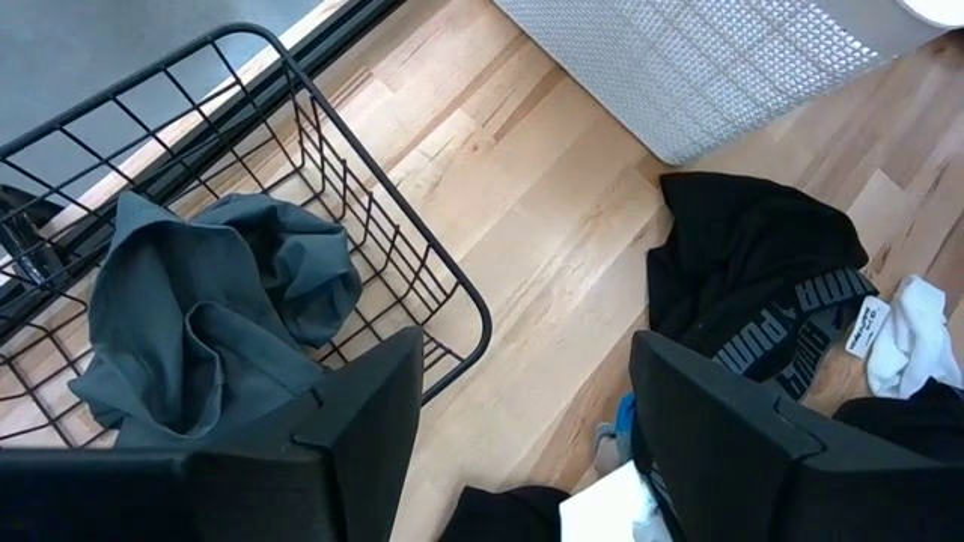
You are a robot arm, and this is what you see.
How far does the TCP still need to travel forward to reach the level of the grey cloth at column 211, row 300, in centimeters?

Close to 13.5 cm.

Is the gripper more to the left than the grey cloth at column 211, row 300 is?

No.

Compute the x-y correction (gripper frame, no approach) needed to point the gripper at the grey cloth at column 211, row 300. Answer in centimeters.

Move 15.3 cm to the left and 4.3 cm down.

